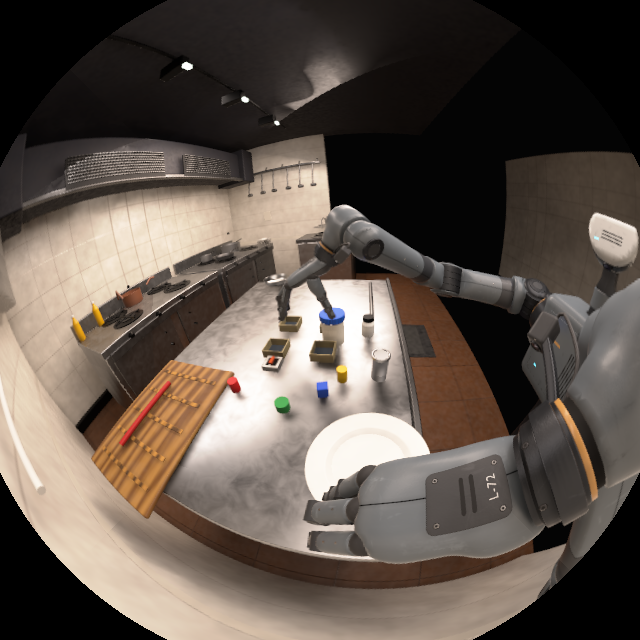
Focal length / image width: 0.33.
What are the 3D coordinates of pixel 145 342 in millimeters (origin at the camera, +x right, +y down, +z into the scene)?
(-1411, 182, 1317)

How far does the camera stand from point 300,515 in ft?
1.046

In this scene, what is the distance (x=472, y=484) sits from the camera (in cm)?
5.7

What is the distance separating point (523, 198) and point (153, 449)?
6117 mm

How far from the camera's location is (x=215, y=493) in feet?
1.152

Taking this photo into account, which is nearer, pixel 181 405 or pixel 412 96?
pixel 181 405

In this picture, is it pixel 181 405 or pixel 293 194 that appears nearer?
pixel 181 405

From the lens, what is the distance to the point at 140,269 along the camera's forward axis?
7.098 ft

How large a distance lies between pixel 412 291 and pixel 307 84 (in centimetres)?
344.9

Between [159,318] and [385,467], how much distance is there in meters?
1.940

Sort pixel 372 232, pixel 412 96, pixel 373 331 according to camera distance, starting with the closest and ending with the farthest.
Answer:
1. pixel 372 232
2. pixel 373 331
3. pixel 412 96

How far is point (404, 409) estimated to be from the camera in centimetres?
54.6

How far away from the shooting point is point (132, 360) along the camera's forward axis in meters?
1.177

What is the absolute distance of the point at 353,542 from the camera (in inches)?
2.67

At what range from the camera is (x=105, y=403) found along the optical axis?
149.5 centimetres

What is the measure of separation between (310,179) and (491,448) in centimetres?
445.5

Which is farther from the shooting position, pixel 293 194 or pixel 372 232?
pixel 293 194

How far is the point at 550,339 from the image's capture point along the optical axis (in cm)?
8.5

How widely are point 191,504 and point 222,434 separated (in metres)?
0.234

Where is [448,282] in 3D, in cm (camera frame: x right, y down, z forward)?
(34.8, -10.1, 50.0)

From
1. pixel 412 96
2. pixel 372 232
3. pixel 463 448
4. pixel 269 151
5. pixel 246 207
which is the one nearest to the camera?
pixel 463 448

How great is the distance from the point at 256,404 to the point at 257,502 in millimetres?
312

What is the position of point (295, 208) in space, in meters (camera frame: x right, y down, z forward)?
(-0.494, -2.247, 3.885)
